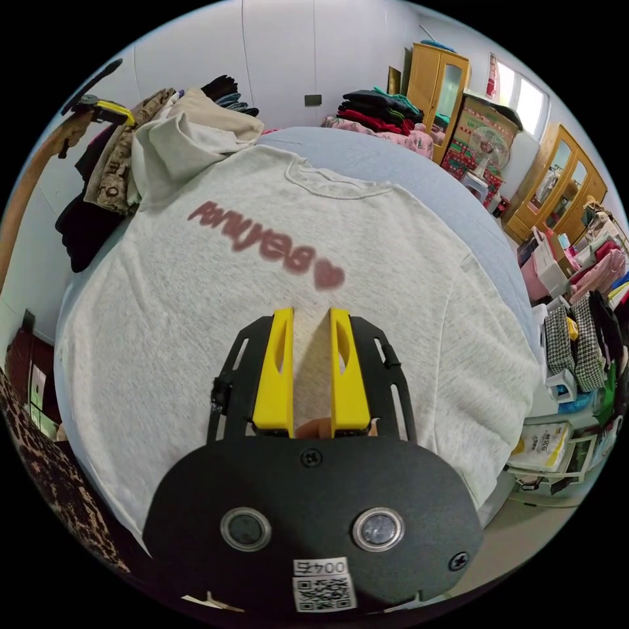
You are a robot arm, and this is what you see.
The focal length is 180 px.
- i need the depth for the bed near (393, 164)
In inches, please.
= 18.0
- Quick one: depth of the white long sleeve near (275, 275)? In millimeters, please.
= 270
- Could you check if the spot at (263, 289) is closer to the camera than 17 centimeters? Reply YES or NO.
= NO
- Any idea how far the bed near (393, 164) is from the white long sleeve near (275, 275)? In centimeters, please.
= 60.7
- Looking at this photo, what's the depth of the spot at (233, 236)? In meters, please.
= 0.309
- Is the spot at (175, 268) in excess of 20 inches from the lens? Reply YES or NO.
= NO
